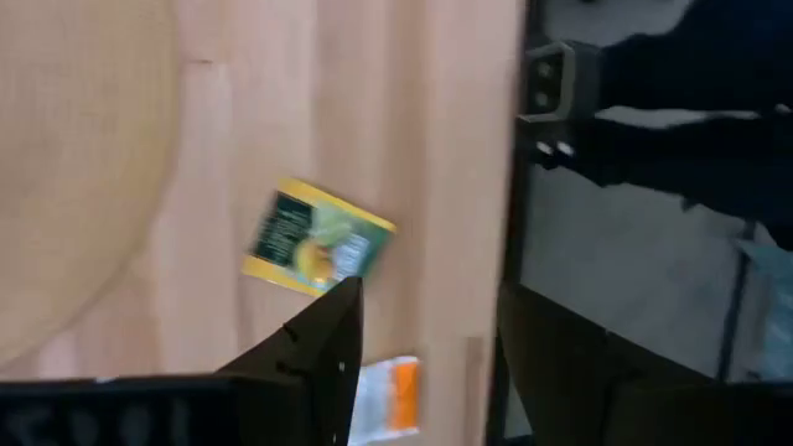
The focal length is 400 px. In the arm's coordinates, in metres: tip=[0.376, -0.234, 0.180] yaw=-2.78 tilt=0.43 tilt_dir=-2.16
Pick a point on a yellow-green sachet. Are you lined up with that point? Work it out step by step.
Yellow-green sachet: at (317, 238)
Going straight down, the gripper lands at: (328, 233)
Gap right in the picture: about -0.006 m
Gap up in the picture: about -0.003 m
Picture right, in the arm's axes = (cos(yaw), sin(yaw)) = (cos(-2.78), sin(-2.78)) = (-0.935, -0.354)
Picture up, in the arm's axes = (-sin(yaw), cos(yaw)) = (0.354, -0.935)
Move = gap right * picture right + gap up * picture up = -0.006 * (-0.935, -0.354) + (-0.003) * (0.354, -0.935) = (0.005, 0.005) m
New position = tip + move = (0.376, -0.234) + (0.005, 0.005) = (0.381, -0.229) m
Length of the move = sqrt(0.005^2 + 0.005^2) = 0.007 m
Lined up (within 0.02 m)? 0.007 < 0.02, so yes
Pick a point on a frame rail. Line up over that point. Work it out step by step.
Frame rail: at (514, 186)
Going straight down, the gripper lands at: (328, 233)
Gap right in the picture: about 0.137 m
Gap up in the picture: about 0.029 m
Picture right, in the arm's axes = (cos(yaw), sin(yaw)) = (cos(-2.78), sin(-2.78)) = (-0.935, -0.354)
Picture up, in the arm's axes = (-sin(yaw), cos(yaw)) = (0.354, -0.935)
Move = gap right * picture right + gap up * picture up = 0.137 * (-0.935, -0.354) + 0.029 * (0.354, -0.935) = (-0.118, -0.076) m
New position = tip + move = (0.376, -0.234) + (-0.118, -0.076) = (0.258, -0.310) m
Length of the move = sqrt((-0.118)^2 + (-0.076)^2) = 0.140 m
Already lined up (within 0.02 m)? 0.140 >= 0.02, so no
